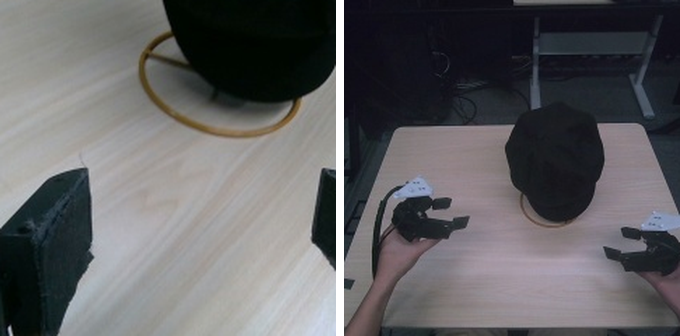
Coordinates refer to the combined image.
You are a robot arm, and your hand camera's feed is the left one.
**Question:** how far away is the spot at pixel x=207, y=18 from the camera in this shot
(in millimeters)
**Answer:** 212 mm

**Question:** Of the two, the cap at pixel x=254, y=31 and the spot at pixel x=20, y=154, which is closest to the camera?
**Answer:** the cap at pixel x=254, y=31

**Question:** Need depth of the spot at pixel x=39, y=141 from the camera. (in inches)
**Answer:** 10.6 in

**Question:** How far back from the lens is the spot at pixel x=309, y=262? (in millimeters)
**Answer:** 238 mm

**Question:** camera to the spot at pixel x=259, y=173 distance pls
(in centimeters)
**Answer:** 28.0 cm

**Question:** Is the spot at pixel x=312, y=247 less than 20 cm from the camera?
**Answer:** no

